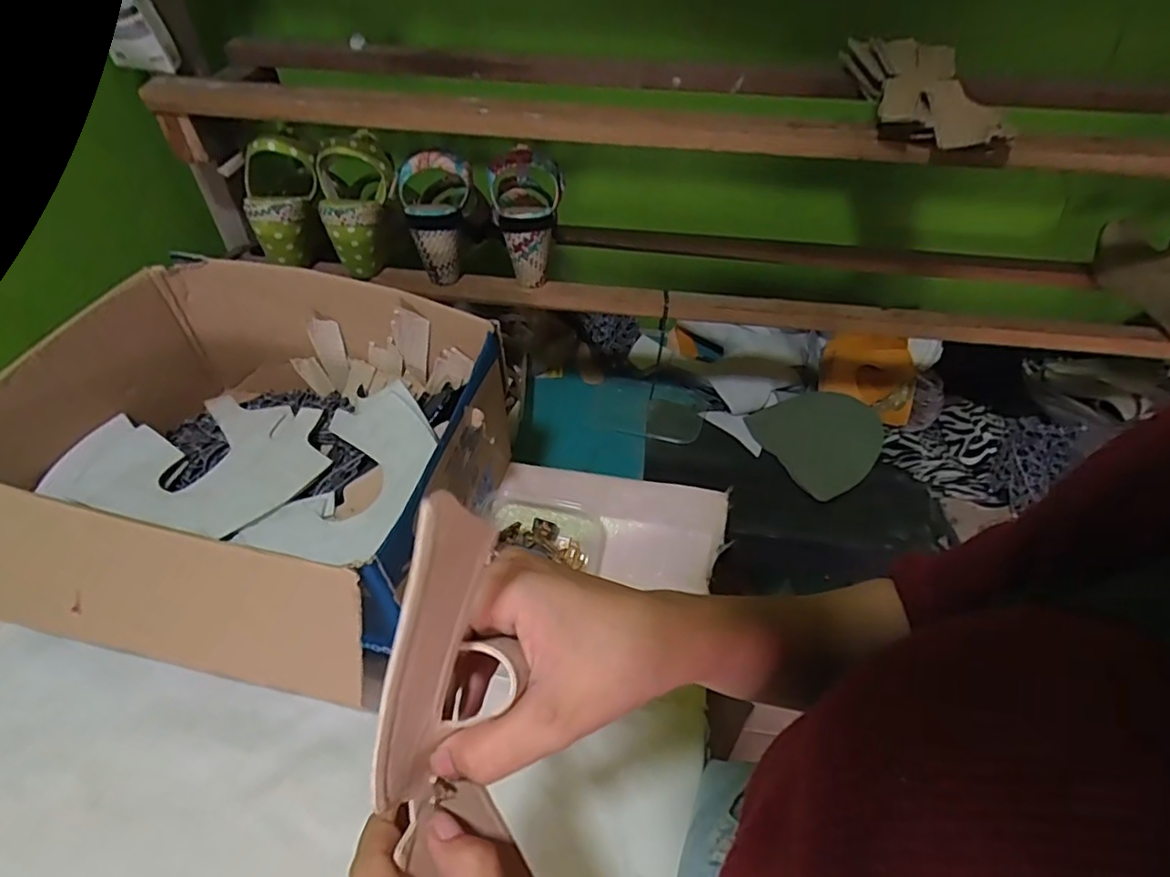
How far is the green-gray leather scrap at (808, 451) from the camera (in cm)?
87.3
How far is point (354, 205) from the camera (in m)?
0.651
